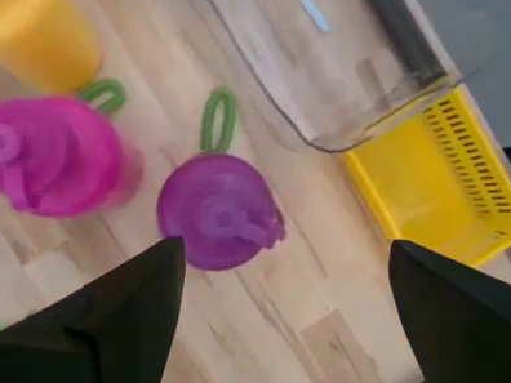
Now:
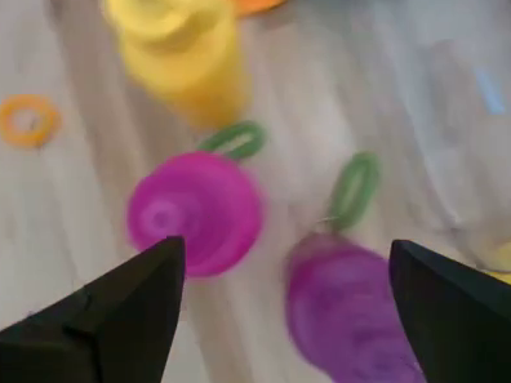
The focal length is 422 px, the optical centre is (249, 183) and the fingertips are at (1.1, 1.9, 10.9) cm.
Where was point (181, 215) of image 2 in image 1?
[18, 137]
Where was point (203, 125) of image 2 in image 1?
[56, 84]
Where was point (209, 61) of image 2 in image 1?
[30, 2]
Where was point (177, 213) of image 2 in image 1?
[13, 135]
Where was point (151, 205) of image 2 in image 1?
out of view
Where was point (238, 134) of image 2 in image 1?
[99, 93]
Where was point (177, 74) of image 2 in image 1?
out of view
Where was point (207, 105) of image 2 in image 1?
[48, 58]
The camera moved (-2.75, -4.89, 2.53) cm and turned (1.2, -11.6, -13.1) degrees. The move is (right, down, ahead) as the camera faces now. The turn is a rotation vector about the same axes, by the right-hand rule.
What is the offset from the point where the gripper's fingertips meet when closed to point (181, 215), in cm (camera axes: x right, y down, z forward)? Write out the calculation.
Same point in image 1: (18, 137)
Lens distortion: small
Corrected for the turn = (18, 137) rotated by (-1.2, 11.6, 13.1) degrees = (133, 111)
Parallax in y = 111 − 215 = -104 px
Pixels from centre = 111 − 183 = -72 px
Depth = (focal length × move down − pixels from centre × move ahead) ÷ parallax = (422 × (-4.89) − (-72) × 2.53) ÷ (-104) = (-2063.58 − (-182.16)) ÷ (-104) = -1881.42 ÷ (-104) = 18.1 cm
Right of the camera = (x − centre x) × depth ÷ focal length = (181 − 249) × 18.1 ÷ 422 = -2.9 cm
Down from the camera = (y − centre y) × depth ÷ focal length = (215 − 183) × 18.1 ÷ 422 = 1.4 cm
Offset = (right, down, depth) − fingertips = (-2.9, 1.4, 18.1) − (1.1, 1.9, 10.9) = (-4.0, -0.5, 7.2) cm
Between the fingers? no
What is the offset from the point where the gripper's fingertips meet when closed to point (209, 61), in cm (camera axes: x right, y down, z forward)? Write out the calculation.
Same point in image 1: (30, 2)
Lens distortion: small
Corrected for the turn = (30, 2) rotated by (-1.2, 11.6, 13.1) degrees = (171, -8)
Parallax in y = -8 − 61 = -69 px
Pixels from centre = -8 − 183 = -191 px
Depth = (focal length × move down − pixels from centre × move ahead) ÷ parallax = (422 × (-4.89) − (-191) × 2.53) ÷ (-69) = (-2063.58 − (-483.23)) ÷ (-69) = -1580.35 ÷ (-69) = 22.9 cm
Right of the camera = (x − centre x) × depth ÷ focal length = (209 − 249) × 22.9 ÷ 422 = -2.2 cm
Down from the camera = (y − centre y) × depth ÷ focal length = (61 − 183) × 22.9 ÷ 422 = -6.6 cm
Offset = (right, down, depth) − fingertips = (-2.2, -6.6, 22.9) − (1.1, 1.9, 10.9) = (-3.3, -8.5, 12.0) cm
Between the fingers? no
